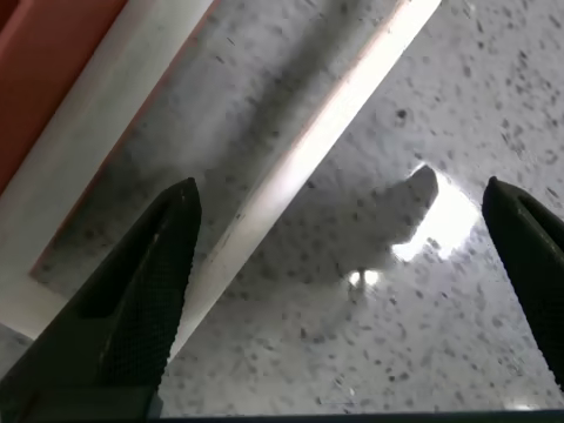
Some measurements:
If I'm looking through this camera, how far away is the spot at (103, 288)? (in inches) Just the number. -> 3
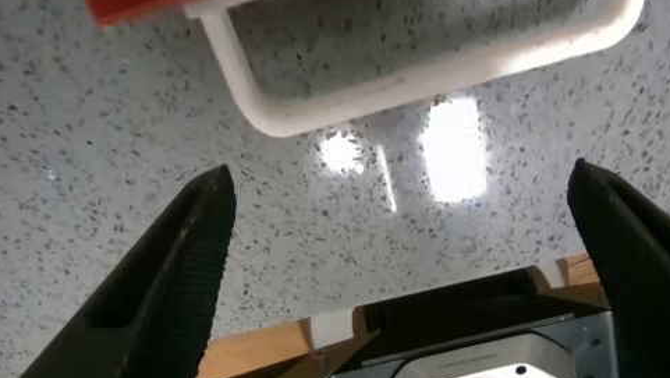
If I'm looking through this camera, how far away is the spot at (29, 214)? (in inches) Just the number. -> 9
